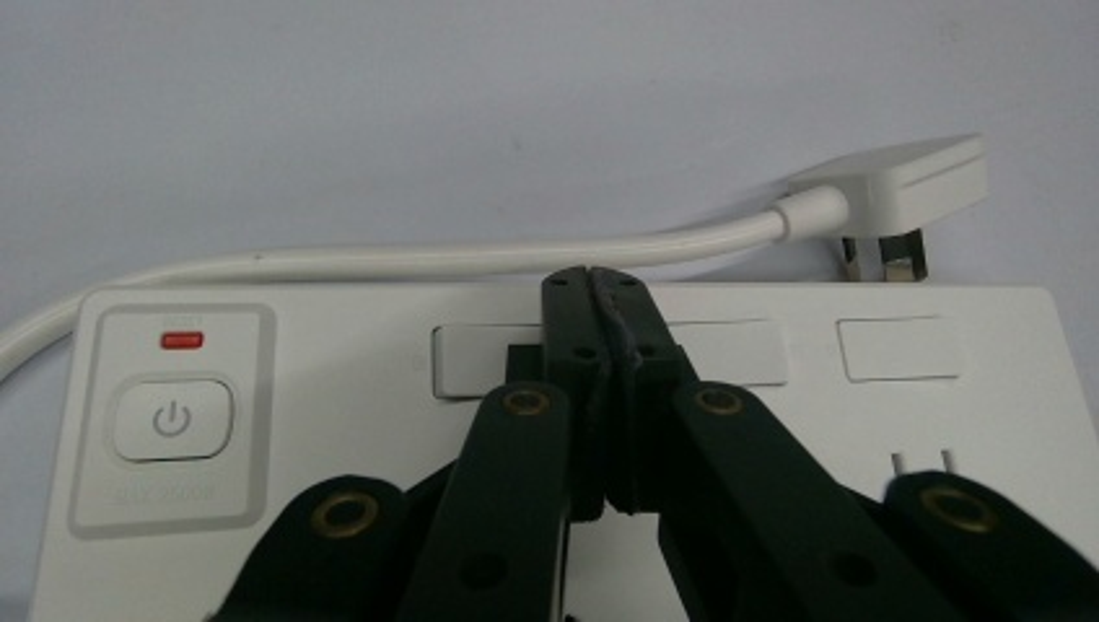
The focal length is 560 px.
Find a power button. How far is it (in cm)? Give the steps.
Position in the image: (172, 415)
Endpoints: (173, 382), (173, 457)
Size in the image = 457 - 382 = 75 px
Actual size: about 1.3 cm
Depth = focal length * actual size / size in the image = 560 * 1.3 / 75 = 9.7 cm
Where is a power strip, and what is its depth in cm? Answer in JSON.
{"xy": [252, 392], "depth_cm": 10.0}
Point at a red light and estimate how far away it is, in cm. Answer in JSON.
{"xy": [187, 340], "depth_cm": 9.9}
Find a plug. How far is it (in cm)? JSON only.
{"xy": [905, 185], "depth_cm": 12.9}
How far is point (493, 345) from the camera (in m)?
0.11
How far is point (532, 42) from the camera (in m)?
0.16
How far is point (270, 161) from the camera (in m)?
0.14
